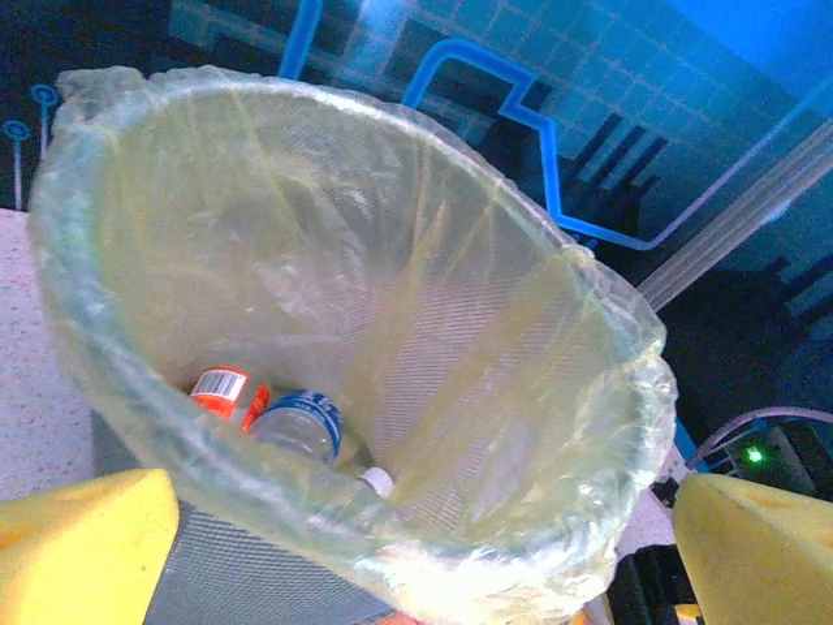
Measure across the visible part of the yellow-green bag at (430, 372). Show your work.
True size ~ 24.1 cm
Edge pixels: (36, 174), (650, 483)
Apparent size = sqrt((650 - 36)**2 + (483 - 174)**2) = 687 px
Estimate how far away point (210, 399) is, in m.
0.38
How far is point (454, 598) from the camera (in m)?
0.13
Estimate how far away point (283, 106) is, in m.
0.26
